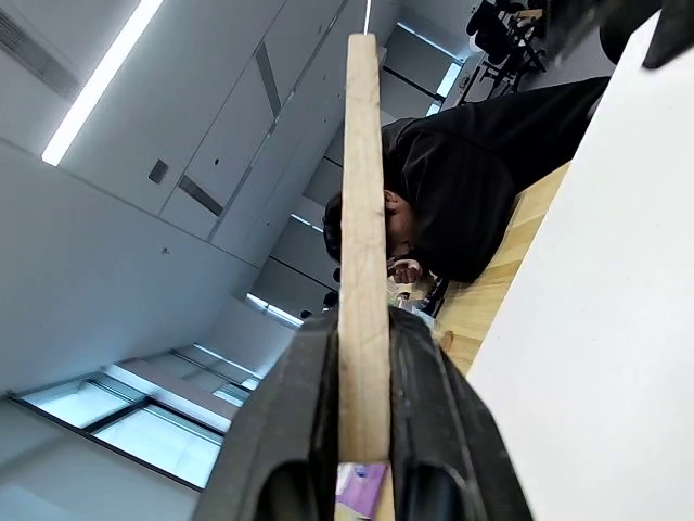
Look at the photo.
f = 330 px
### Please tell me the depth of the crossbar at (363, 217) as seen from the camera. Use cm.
9.1

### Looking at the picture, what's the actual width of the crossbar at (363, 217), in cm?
1.2

